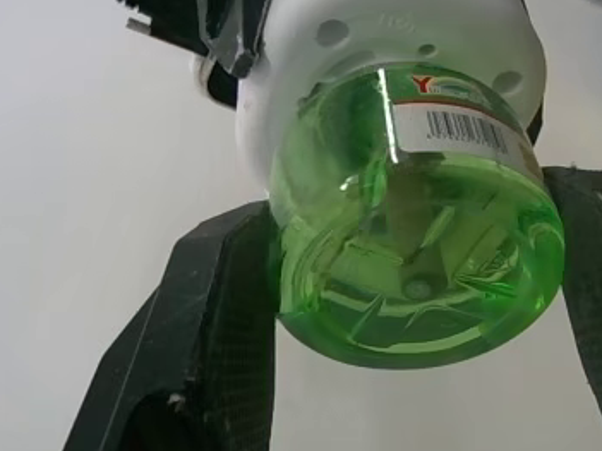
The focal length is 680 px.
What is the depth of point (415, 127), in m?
0.092
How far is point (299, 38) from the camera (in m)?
0.110
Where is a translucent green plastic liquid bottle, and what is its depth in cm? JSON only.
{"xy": [414, 208], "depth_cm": 9.0}
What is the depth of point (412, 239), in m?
0.093
